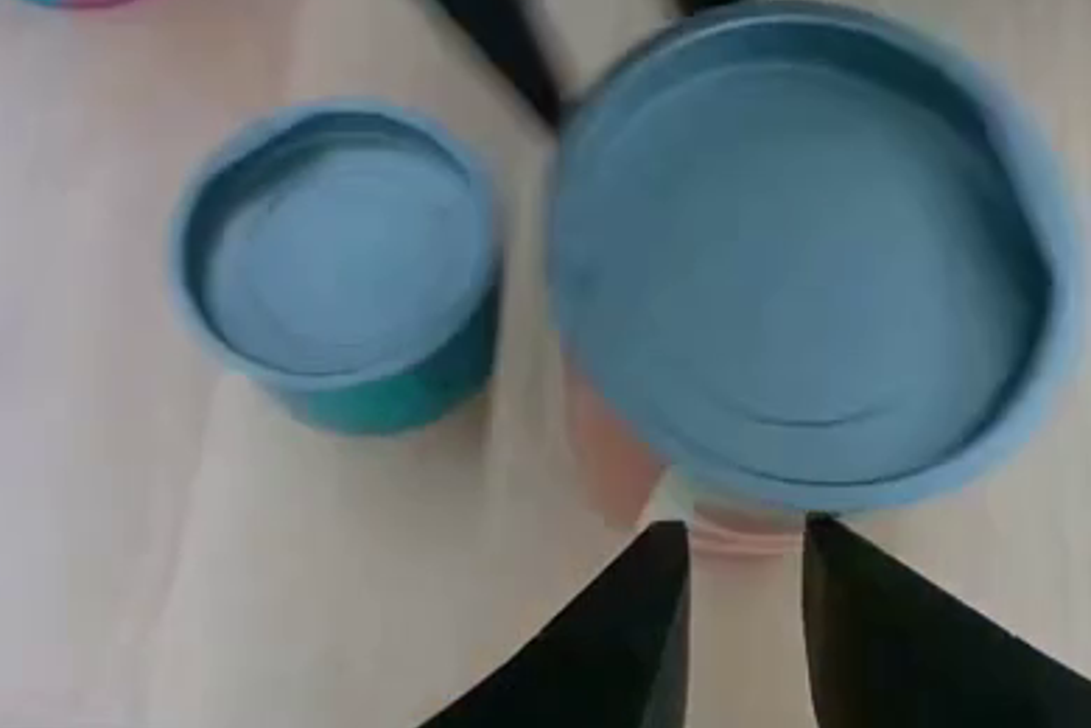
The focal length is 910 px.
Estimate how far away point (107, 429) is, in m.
0.197
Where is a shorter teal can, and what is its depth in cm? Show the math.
Location: (334, 245)
Edge pixels: (172, 267), (499, 267)
Size in the image = 499 - 172 = 327 px
Real size ≈ 6.4 cm
Distance = focal length · real size / size in the image = 910 · 6.4 / 327 = 17.8 cm
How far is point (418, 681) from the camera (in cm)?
18.5
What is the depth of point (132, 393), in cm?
20.0
